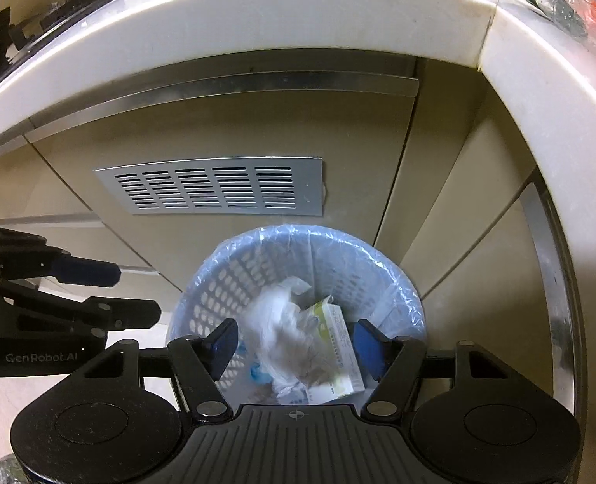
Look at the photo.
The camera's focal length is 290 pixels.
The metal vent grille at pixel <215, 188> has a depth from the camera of 253 millimetres.
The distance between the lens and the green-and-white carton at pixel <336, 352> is 343 millimetres.
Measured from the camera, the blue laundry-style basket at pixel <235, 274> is 308 millimetres away.
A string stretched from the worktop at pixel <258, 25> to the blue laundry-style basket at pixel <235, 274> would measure 250 millimetres.
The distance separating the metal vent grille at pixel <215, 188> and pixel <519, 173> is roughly 233 millimetres.
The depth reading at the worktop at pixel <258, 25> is 103 millimetres.
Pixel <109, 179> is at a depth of 247 millimetres.
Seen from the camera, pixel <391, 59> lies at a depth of 130 millimetres.
